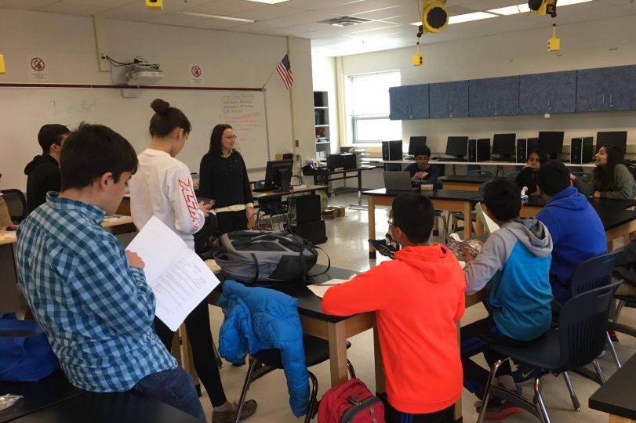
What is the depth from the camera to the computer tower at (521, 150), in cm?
885.2
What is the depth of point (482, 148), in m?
9.234
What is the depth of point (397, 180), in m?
6.098
